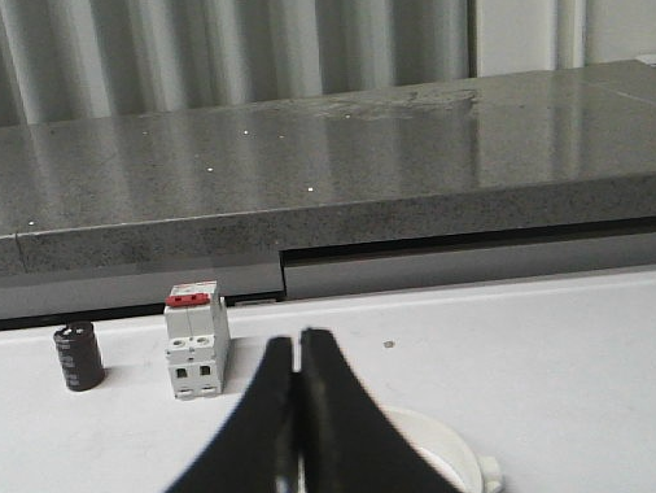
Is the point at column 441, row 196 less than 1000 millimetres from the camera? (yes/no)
Yes.
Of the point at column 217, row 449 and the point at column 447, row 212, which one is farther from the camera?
The point at column 447, row 212.
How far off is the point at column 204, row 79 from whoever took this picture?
About 1075 millimetres.
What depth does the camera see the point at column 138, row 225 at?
About 559 millimetres.
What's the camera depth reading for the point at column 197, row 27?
About 1040 millimetres.
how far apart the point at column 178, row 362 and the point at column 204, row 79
About 720 millimetres.
